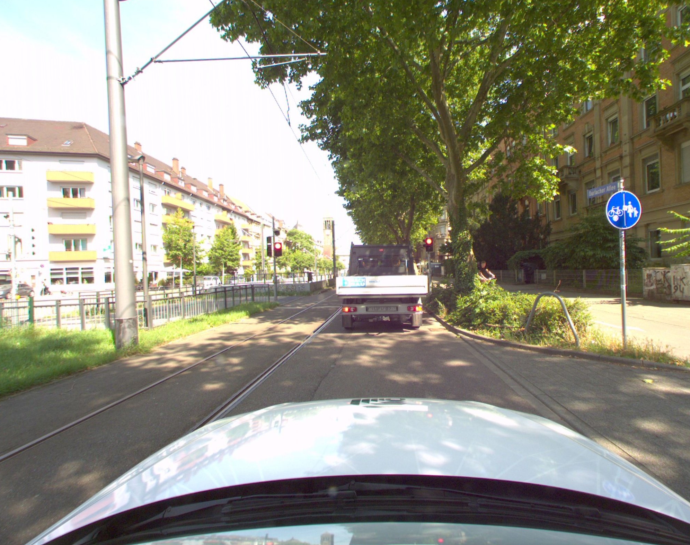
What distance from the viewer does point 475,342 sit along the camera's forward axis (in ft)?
21.4

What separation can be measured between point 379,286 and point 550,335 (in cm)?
359

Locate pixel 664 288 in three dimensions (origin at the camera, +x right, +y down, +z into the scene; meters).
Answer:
(9.96, 0.49, 9.59)

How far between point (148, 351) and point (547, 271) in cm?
1827

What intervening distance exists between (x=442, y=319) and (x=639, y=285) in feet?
26.3

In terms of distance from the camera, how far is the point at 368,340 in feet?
25.5

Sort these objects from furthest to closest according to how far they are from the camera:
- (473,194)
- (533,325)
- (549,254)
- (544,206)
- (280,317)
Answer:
1. (544,206)
2. (549,254)
3. (473,194)
4. (280,317)
5. (533,325)

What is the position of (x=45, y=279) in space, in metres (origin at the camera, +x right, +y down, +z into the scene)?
(-32.30, 0.73, 39.70)

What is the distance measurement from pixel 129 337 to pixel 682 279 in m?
13.9

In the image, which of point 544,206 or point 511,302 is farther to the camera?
point 544,206

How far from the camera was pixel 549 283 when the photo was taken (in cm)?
1797

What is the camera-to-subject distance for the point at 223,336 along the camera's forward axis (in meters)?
8.57

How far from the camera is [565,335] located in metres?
5.78

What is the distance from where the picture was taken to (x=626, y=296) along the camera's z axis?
11.4m

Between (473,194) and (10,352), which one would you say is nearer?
(10,352)

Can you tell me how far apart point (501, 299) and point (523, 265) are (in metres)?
18.2

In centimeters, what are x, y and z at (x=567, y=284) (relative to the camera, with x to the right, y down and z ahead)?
(1181, 63, 1680)

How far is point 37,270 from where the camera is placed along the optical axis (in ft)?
129

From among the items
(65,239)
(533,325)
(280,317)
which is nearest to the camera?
(533,325)

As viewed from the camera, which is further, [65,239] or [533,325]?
[65,239]

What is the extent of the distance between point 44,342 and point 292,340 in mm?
4999

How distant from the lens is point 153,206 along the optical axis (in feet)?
165

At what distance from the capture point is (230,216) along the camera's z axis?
247 ft
